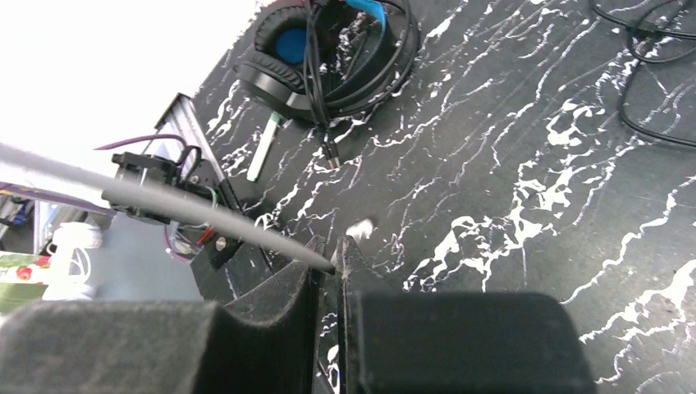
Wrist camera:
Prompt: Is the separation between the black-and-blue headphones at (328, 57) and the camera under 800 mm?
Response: yes

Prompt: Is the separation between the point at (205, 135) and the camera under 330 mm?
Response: no

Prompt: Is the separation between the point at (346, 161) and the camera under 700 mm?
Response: yes

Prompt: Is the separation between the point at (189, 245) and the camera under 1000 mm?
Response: yes

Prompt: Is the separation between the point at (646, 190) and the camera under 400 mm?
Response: yes

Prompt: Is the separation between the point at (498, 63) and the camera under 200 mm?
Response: no

